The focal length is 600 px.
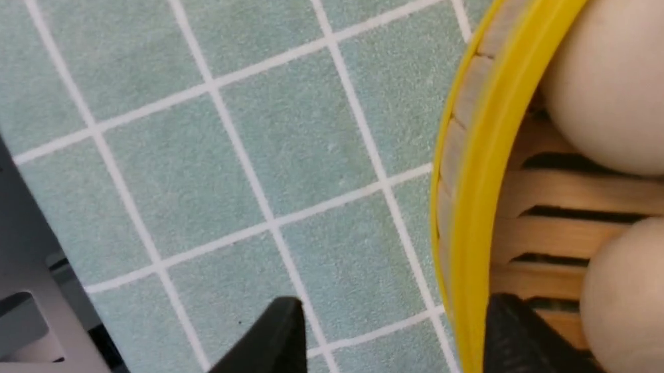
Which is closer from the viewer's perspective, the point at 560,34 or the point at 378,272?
the point at 560,34

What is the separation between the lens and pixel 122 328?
0.213m

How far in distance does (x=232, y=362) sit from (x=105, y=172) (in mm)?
127

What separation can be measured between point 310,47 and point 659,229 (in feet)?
0.362

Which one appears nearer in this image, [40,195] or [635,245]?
[635,245]

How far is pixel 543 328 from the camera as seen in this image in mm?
97

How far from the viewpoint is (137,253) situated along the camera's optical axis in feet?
0.674

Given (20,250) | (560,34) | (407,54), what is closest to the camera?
(560,34)

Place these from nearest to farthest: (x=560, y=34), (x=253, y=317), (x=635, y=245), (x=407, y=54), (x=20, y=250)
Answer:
(x=560, y=34) < (x=635, y=245) < (x=407, y=54) < (x=253, y=317) < (x=20, y=250)

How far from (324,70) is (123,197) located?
0.078 metres

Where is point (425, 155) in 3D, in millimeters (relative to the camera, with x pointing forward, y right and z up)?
(192, 30, 10)

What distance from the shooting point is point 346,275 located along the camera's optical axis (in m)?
0.202

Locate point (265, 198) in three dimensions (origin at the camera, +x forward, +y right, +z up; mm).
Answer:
(198, -21, -4)

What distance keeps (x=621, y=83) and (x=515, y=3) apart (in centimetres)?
3.5

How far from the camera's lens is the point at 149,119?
195mm

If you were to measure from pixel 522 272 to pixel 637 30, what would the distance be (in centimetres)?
7.9

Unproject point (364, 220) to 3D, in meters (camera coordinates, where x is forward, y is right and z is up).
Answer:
(0.198, 0.011, -0.011)

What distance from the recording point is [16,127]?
7.83 inches

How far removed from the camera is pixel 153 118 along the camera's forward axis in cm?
19.5

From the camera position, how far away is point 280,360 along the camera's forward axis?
0.310 feet

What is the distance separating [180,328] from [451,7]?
0.138 m

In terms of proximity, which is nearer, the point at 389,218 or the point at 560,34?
the point at 560,34

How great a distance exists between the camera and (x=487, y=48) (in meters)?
0.147
